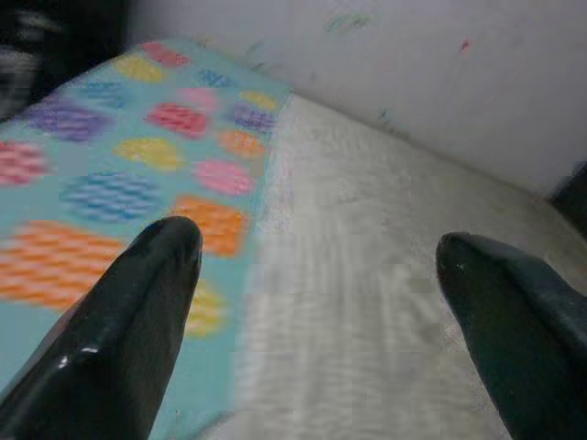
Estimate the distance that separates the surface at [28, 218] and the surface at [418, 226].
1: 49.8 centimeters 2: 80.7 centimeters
2: 80.7 centimeters
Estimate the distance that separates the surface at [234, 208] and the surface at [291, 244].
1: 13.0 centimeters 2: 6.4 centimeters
1: 13.0 centimeters
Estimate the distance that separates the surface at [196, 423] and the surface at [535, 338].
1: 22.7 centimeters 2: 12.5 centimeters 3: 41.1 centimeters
3: 41.1 centimeters
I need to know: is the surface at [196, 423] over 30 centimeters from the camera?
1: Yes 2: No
1: Yes
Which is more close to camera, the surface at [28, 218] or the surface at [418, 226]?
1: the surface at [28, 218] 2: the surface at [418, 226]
1: the surface at [28, 218]
